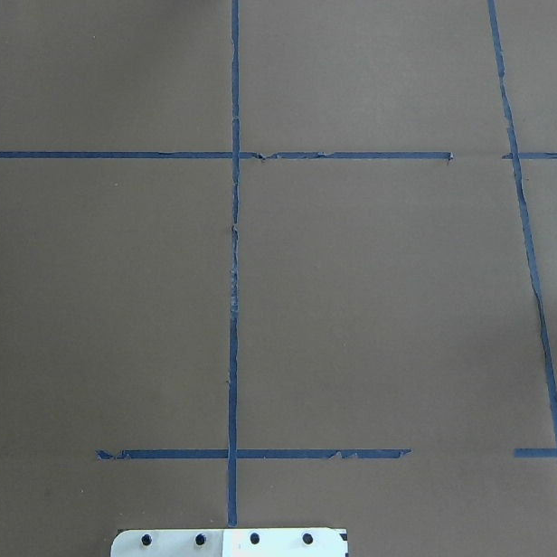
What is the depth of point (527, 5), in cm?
99.0
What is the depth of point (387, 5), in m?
0.988
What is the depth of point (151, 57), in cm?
95.4
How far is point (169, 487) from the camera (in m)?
0.740
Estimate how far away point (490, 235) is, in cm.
85.8
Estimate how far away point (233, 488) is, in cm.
74.3
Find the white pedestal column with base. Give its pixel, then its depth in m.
(182, 542), 0.710 m
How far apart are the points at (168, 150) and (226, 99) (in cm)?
11.8
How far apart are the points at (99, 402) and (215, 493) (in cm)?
17.8
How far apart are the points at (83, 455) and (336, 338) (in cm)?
34.0
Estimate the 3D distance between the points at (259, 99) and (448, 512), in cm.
59.8
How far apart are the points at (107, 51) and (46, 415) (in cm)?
53.2
